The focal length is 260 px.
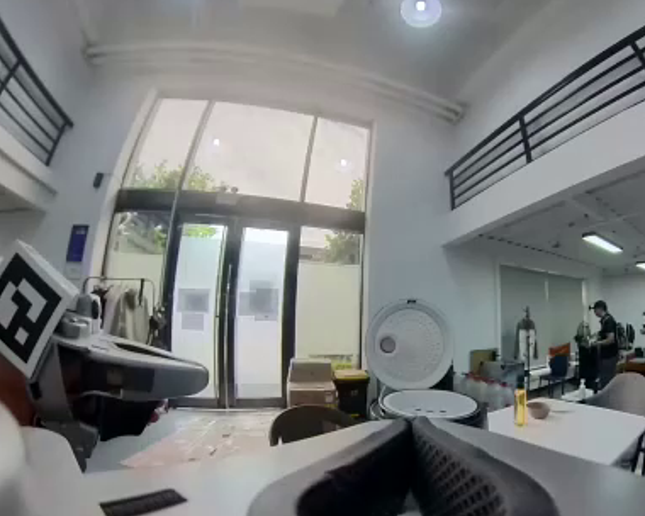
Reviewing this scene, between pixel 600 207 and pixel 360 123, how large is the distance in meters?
4.296

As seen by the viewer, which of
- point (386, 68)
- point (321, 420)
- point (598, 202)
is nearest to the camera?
point (321, 420)

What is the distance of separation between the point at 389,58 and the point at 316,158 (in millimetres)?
2160

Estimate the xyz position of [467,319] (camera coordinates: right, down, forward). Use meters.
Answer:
(2.512, 1.076, 3.944)

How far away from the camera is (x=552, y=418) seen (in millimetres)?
689

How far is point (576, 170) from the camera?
177.0cm

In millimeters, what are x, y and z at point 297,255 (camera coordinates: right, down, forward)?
(-386, -41, 4197)

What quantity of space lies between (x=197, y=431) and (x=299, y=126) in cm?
490.0

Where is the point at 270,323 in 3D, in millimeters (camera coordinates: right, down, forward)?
(-805, 964, 3960)

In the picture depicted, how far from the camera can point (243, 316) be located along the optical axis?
12.956ft

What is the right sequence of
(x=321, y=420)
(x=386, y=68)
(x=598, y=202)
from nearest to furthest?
1. (x=321, y=420)
2. (x=598, y=202)
3. (x=386, y=68)

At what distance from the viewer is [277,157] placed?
14.748ft

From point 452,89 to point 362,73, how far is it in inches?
66.94

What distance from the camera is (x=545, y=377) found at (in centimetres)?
366.2

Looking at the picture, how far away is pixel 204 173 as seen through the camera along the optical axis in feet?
14.136

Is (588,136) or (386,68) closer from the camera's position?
(588,136)

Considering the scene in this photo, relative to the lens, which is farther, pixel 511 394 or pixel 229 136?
pixel 229 136

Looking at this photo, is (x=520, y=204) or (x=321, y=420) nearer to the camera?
(x=321, y=420)

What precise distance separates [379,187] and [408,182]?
0.565 meters

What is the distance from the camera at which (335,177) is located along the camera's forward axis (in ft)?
14.823

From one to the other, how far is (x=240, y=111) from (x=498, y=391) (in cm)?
615.7

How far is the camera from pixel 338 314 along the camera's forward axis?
13.311ft

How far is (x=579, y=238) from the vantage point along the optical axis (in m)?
3.265
